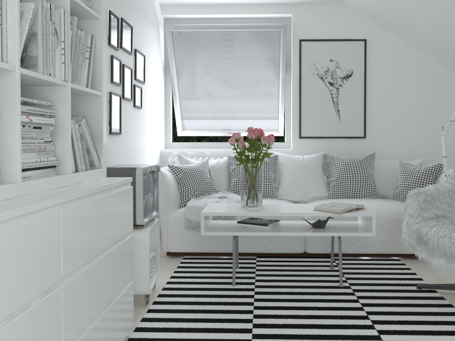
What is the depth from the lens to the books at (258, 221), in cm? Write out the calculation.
Edges: (237, 221), (279, 222)
True size across the line of sight ≈ 31.4 cm
Apparent size = sqrt((279 - 237)^2 + (222 - 221)^2) = 42 px
Focal length ≈ 440 px
Depth = focal length * true size / apparent size = 440 * 31.4 / 42 = 329.0 cm
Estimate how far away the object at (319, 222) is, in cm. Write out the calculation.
Edges: (302, 219), (333, 217)
True size across the line of sight ≈ 22.3 cm
Apparent size = sqrt((333 - 302)^2 + (219 - 217)^2) = 31 px
Depth = focal length * true size / apparent size = 440 * 22.3 / 31 = 316.5 cm
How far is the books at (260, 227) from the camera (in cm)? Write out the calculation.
Edges: (236, 226), (278, 226)
True size across the line of sight ≈ 30.9 cm
Apparent size = 278 - 236 = 42 px
Depth = focal length * true size / apparent size = 440 * 30.9 / 42 = 323.7 cm
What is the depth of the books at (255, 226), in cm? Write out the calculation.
Edges: (236, 225), (278, 224)
True size across the line of sight ≈ 31.1 cm
Apparent size = sqrt((278 - 236)^2 + (225 - 224)^2) = 42 px
Depth = focal length * true size / apparent size = 440 * 31.1 / 42 = 325.8 cm
